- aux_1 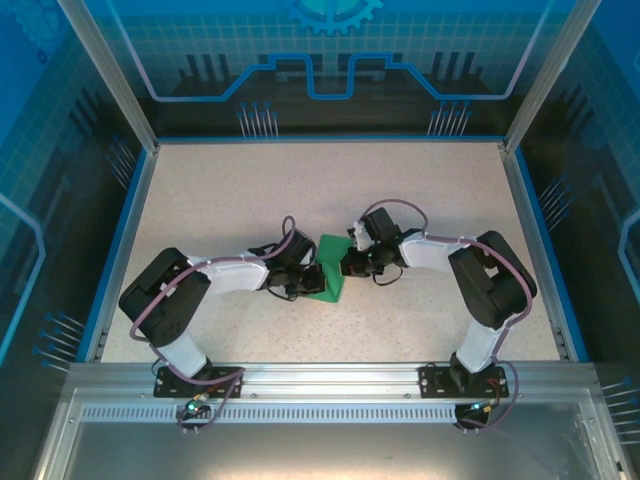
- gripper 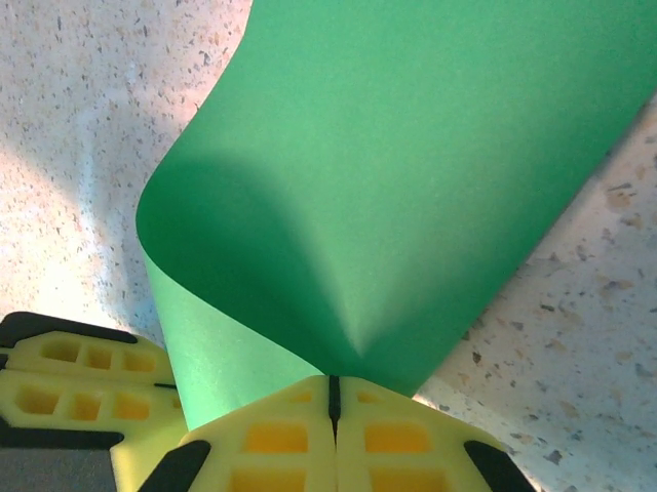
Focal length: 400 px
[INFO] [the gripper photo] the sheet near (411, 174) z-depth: 9.0 centimetres
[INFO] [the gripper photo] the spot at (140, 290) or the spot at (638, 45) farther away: the spot at (140, 290)
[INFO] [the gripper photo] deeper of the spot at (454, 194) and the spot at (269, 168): the spot at (269, 168)
